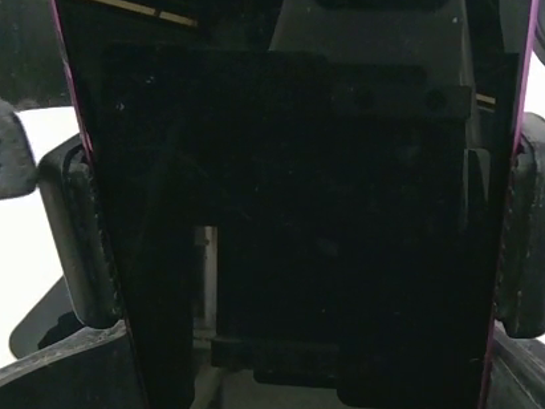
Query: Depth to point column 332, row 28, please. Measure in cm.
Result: 8.3 cm
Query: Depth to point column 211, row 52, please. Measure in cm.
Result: 8.7 cm
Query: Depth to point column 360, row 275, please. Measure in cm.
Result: 9.8 cm
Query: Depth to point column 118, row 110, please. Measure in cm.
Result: 9.2 cm
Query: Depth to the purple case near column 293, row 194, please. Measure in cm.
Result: 9.4 cm
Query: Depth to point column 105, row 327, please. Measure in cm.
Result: 10.7 cm
